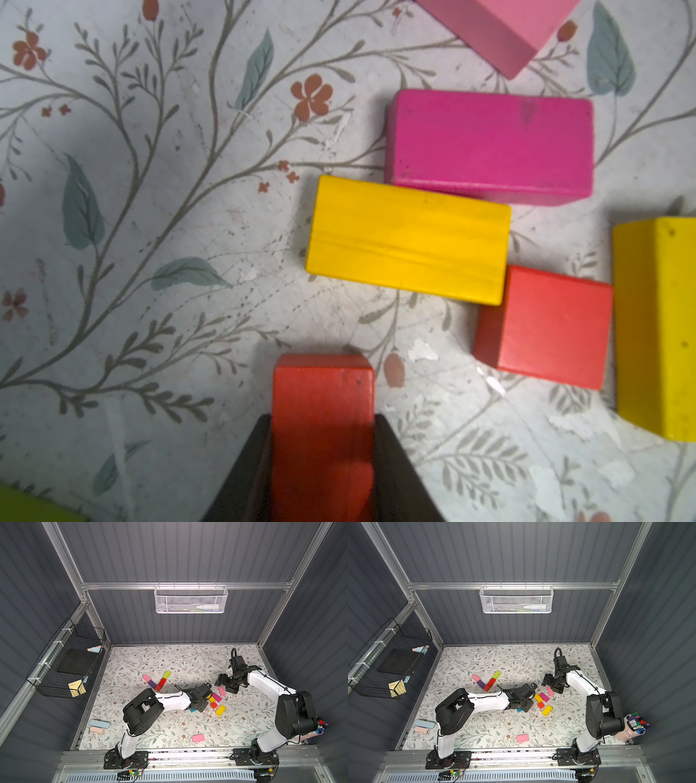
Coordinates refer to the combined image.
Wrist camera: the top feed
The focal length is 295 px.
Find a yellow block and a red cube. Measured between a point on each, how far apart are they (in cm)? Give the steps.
Yellow block: pixel (408, 238), depth ≈ 8.7 cm
Red cube: pixel (545, 327), depth ≈ 8.5 cm
Offset in the image plane ≈ 4.6 cm
Depth offset = 8.7 - 8.5 = 0.2 cm
Straight-line distance = √(offset in the image plane² + depth offset²) = √(4.6² + 0.2²) = 4.6 cm
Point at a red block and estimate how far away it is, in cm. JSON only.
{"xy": [321, 388], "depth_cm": 8.3}
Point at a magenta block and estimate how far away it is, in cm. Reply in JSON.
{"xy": [490, 145], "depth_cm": 8.9}
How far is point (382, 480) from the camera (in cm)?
7.4
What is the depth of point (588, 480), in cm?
9.5
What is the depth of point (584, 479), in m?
0.095
